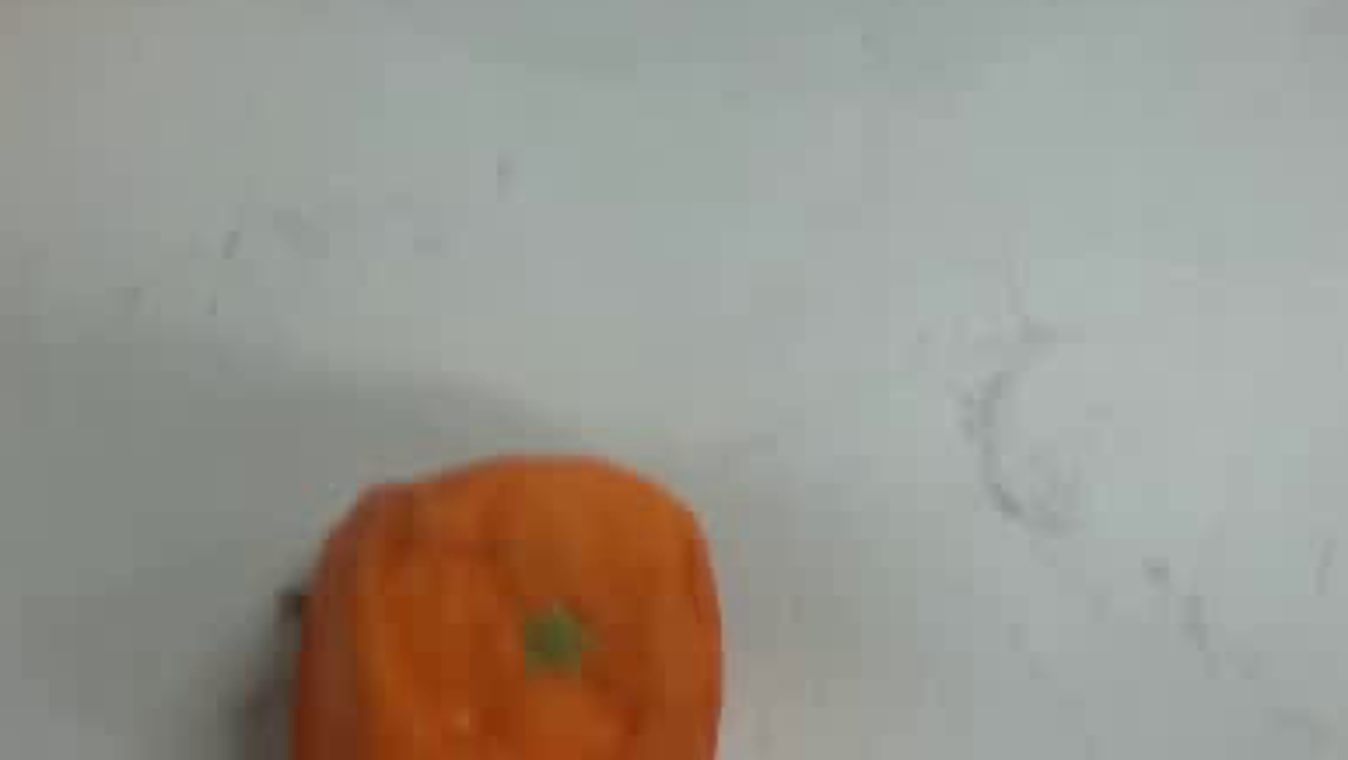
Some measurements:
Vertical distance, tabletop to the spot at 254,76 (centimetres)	0.0
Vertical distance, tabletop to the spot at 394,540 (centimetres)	5.3
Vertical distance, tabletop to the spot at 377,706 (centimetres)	5.5
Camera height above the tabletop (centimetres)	29.4
